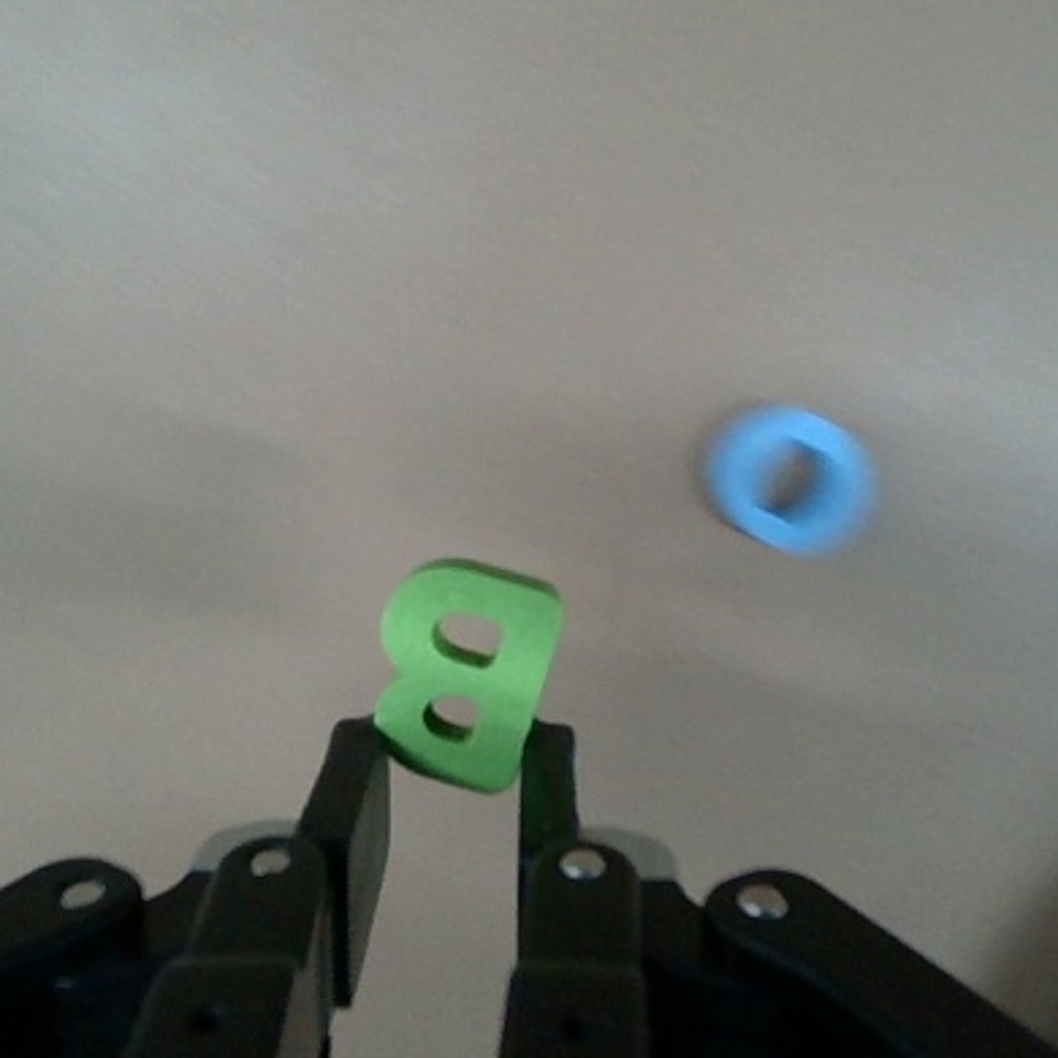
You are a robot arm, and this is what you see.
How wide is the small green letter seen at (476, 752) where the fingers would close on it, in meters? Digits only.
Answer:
0.023
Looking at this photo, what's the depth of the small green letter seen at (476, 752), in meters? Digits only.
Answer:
0.154
